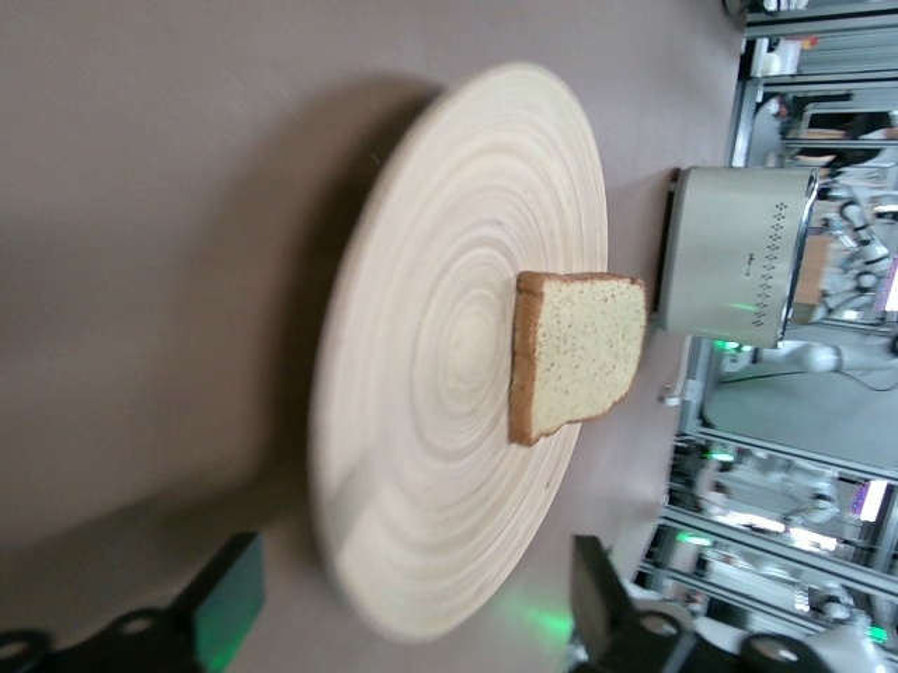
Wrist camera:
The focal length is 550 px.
Q: Would a 100 millimeters advance of the TCP along its approach vector fall short of the bread at x=578, y=321?
Options: Yes | No
A: Yes
Q: wrist view, fingers at the bread at x=578, y=321, up or down?
Options: down | up
A: up
Q: Is the bread at x=578, y=321 to the gripper's left or to its right?
Options: left | right
A: right
